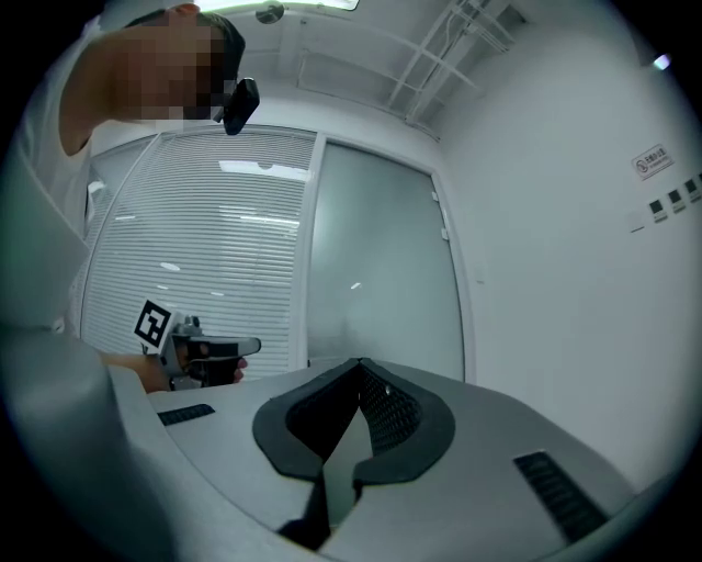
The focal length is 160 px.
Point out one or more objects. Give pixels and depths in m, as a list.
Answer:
- door [385, 263]: 0.831 m

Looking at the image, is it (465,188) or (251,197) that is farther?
(465,188)

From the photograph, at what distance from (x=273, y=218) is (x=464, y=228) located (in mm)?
1250

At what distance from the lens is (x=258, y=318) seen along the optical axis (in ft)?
1.834

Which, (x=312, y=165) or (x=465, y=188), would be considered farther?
(x=465, y=188)

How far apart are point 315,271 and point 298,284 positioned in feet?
0.354

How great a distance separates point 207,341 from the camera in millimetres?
164

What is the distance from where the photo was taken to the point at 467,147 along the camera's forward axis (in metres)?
1.063

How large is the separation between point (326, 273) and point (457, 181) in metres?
1.423

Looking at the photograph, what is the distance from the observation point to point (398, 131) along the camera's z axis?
1212 mm

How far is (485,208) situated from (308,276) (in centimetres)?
128.7

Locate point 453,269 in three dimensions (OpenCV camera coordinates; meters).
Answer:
(0.652, -0.057, 0.987)

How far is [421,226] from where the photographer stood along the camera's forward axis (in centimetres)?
99.2

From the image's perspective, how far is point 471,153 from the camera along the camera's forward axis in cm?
103.7

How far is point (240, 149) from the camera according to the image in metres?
0.698

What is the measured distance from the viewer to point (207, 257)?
54.5cm

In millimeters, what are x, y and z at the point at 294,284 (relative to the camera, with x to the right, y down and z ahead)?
(-230, 26, 620)
